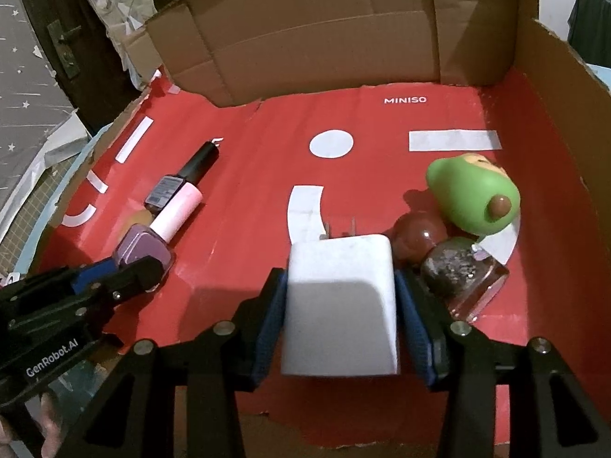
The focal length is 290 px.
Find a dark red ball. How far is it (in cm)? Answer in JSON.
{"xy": [417, 237], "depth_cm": 11.7}
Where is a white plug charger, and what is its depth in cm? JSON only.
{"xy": [341, 306], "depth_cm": 9.8}
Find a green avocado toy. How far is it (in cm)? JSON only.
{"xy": [472, 200], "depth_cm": 10.8}
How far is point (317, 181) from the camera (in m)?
0.182
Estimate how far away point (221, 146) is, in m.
0.238
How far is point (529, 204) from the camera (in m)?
0.134
